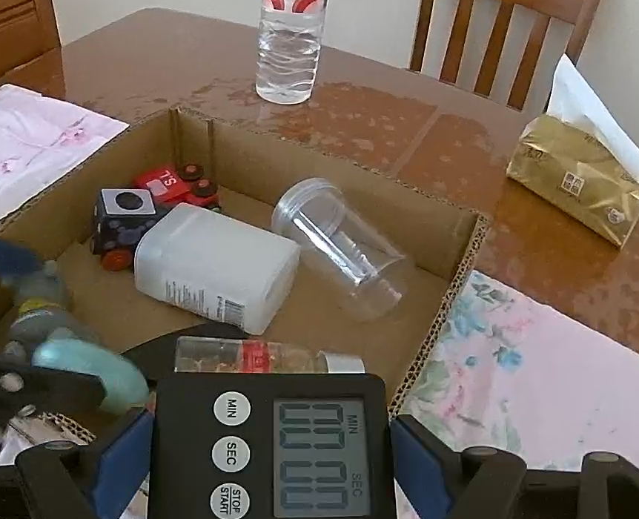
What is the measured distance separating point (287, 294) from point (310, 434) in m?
0.227

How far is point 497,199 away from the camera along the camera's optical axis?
0.487 meters

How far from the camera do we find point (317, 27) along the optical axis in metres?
0.508

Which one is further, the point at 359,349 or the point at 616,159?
the point at 616,159

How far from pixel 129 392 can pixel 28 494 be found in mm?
186

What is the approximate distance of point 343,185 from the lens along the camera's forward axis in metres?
0.377

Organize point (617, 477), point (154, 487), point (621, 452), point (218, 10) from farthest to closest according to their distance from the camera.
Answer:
point (218, 10)
point (621, 452)
point (154, 487)
point (617, 477)

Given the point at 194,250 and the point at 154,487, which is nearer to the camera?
the point at 154,487

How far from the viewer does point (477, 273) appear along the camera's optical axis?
409 millimetres

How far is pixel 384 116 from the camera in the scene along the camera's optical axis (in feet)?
1.856

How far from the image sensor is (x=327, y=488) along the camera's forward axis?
12.7 centimetres

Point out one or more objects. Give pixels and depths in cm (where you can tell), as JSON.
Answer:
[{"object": "small jar", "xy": [262, 357], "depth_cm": 25.4}, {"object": "water bottle", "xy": [296, 1]}, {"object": "cardboard box", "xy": [448, 298]}, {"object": "tissue pack", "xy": [581, 183], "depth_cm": 45.3}, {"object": "clear cup", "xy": [344, 250]}, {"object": "toy car", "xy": [173, 187], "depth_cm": 37.5}]

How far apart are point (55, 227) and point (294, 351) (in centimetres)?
19.2

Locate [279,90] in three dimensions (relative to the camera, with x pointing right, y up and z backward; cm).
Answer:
(-3.9, 17.5, -55.0)

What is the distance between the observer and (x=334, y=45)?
4.483 feet

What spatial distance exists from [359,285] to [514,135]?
0.352 metres

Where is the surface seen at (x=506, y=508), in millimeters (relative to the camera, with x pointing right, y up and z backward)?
(29, -36, -73)

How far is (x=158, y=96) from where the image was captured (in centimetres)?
55.7
